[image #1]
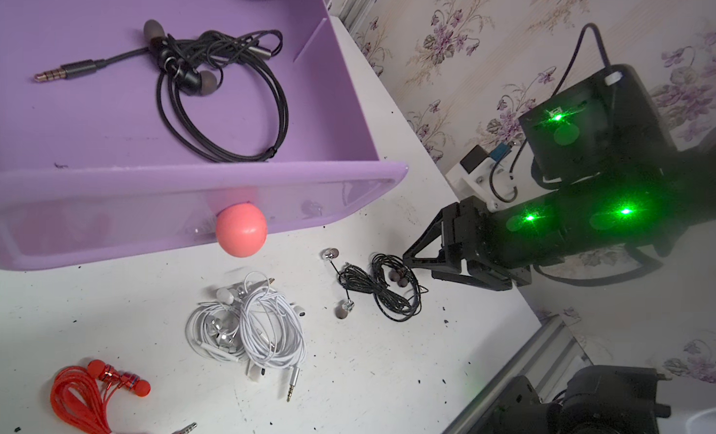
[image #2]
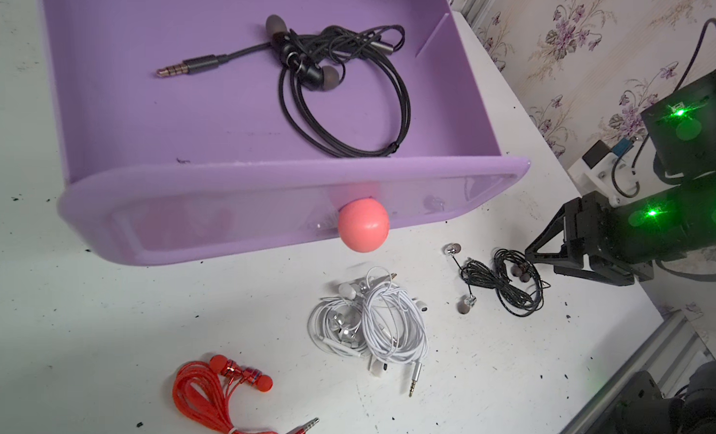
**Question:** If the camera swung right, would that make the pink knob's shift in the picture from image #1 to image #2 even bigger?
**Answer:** no

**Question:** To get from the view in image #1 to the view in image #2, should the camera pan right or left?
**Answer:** left

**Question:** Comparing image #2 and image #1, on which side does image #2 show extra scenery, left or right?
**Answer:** left

